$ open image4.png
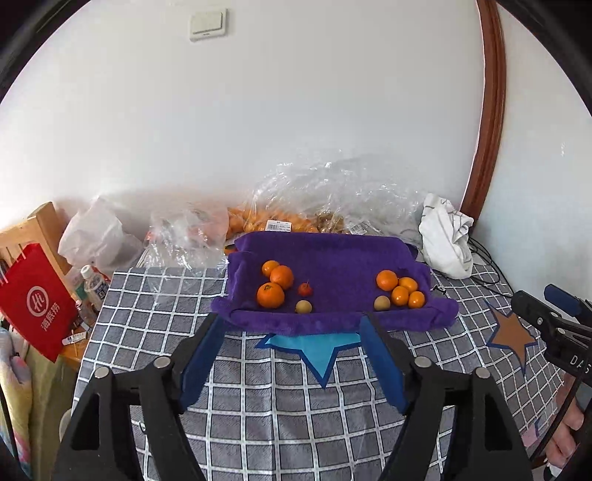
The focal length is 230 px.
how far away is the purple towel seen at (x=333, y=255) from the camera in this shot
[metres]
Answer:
0.462
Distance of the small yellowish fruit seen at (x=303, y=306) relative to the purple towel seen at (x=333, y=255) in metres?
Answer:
0.160
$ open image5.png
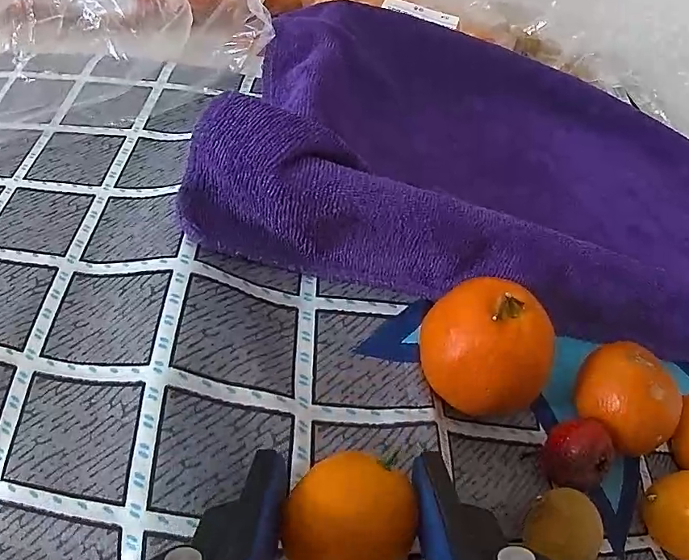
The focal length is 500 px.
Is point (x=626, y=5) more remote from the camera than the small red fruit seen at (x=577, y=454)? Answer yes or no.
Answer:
yes
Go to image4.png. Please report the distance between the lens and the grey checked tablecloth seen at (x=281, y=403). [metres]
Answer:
0.239
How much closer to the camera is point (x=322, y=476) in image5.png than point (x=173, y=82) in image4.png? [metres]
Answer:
0.261
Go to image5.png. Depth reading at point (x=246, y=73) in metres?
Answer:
0.236
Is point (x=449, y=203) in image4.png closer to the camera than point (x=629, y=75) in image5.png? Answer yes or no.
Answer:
no
